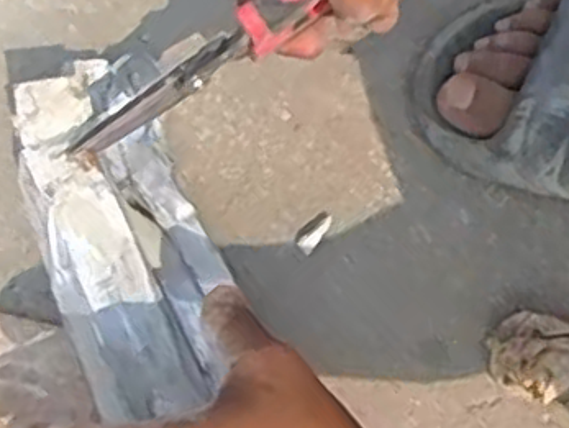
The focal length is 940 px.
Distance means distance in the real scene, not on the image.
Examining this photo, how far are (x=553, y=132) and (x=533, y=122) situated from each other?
1.1cm

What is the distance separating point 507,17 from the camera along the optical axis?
0.531 metres

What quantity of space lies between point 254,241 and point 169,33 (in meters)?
0.138

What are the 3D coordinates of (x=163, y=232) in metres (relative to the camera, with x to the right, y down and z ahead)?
(-0.061, 0.009, 0.471)

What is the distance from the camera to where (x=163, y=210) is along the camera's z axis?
46.9 cm

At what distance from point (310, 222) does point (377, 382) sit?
92mm

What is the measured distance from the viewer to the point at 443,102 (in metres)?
0.506

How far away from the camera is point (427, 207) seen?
1.693 ft

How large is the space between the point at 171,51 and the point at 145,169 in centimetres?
9.2

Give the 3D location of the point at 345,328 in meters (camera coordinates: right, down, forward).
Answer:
(0.031, 0.058, 0.480)

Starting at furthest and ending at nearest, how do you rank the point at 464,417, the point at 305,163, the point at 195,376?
the point at 305,163 > the point at 464,417 > the point at 195,376

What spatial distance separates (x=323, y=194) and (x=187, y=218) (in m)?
0.086

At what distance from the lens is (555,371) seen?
0.465m

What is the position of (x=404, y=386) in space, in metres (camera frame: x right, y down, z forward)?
(0.060, 0.086, 0.473)

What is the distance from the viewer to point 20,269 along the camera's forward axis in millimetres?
482

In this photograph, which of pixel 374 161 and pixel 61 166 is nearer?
pixel 61 166

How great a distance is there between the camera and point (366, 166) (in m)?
0.521

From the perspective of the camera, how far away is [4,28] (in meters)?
0.534

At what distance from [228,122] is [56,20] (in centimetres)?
11.8

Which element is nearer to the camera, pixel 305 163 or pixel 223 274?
pixel 223 274

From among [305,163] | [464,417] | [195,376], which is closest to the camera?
[195,376]

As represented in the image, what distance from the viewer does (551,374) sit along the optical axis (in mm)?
464

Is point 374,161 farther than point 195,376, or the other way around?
point 374,161
